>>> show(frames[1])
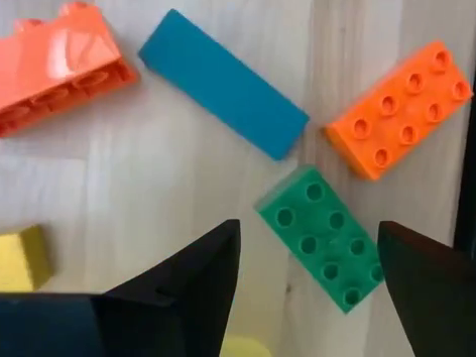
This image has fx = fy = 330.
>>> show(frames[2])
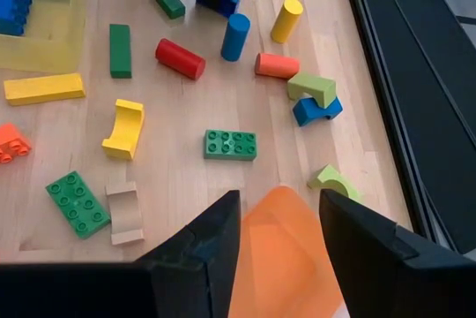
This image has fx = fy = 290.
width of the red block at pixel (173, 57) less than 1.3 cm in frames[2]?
No
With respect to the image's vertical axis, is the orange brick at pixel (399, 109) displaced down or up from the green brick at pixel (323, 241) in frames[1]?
Up
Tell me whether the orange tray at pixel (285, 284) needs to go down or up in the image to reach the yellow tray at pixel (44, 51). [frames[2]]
Up
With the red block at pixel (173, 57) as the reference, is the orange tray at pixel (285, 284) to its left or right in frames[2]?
Right
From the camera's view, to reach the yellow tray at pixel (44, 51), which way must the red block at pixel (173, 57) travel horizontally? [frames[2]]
Left
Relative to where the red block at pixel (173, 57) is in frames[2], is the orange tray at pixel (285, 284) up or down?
Down
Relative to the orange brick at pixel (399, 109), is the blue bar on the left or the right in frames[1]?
Left
